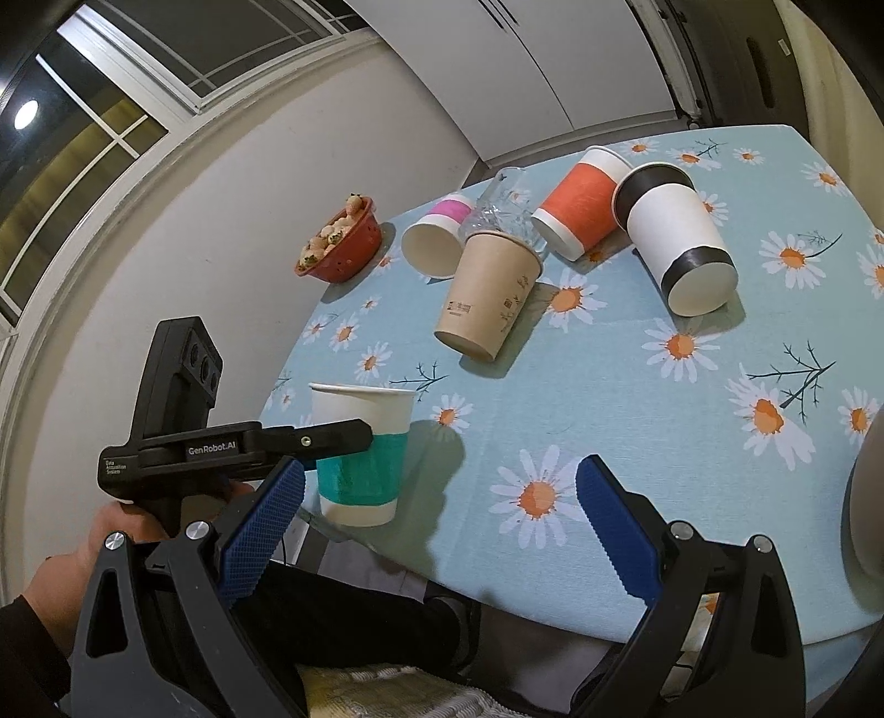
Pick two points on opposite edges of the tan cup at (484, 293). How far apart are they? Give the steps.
True size: about 5.7 cm
Edges: (453, 278), (519, 311)
Apparent size = sqrt((519 - 453)^2 + (311 - 278)^2) = 74 px
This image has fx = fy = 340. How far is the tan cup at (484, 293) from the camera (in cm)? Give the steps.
Distance from the camera = focal length * true size / apparent size = 340 * 5.7 / 74 = 26.2 cm
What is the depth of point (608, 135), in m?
1.094
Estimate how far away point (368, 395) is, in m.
0.193
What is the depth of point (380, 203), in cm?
105.6
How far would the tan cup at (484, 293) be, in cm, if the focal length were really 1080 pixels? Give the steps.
Distance from the camera = focal length * true size / apparent size = 1080 * 5.7 / 74 = 83.2 cm
